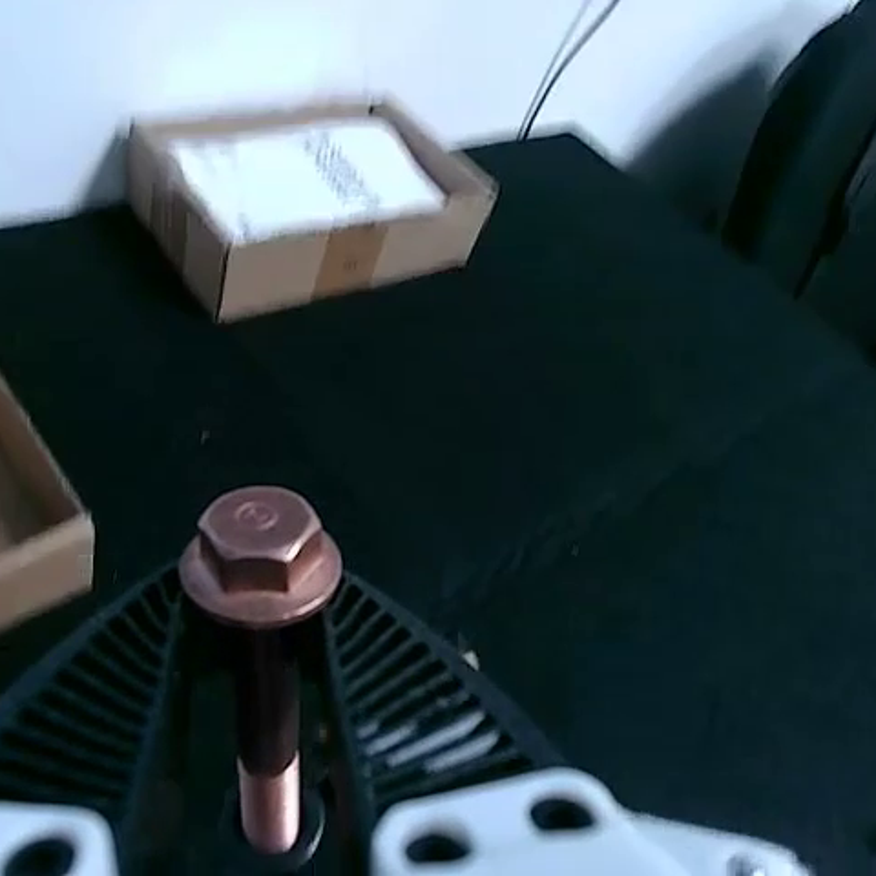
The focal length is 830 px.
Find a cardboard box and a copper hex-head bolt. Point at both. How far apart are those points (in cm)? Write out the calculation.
Cardboard box: pixel (238, 281), depth: about 40.4 cm
Copper hex-head bolt: pixel (261, 564), depth: about 10.2 cm
Difference in the image plane: about 9.4 cm
Depth difference = 40.4 - 10.2 = 30.2 cm
Total distance = sqrt(difference in the image plane^2 + depth difference^2) = sqrt(9.4^2 + 30.2^2) = 31.6 cm
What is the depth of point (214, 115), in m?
0.457
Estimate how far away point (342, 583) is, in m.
0.111
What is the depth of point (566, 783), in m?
0.076
